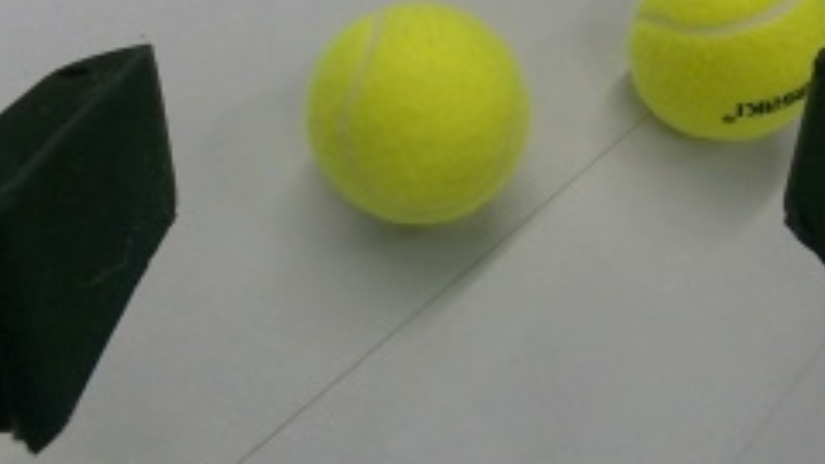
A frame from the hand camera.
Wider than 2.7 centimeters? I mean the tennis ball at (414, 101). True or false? True
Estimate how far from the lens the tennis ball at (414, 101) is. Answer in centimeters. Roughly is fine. 20 centimeters.
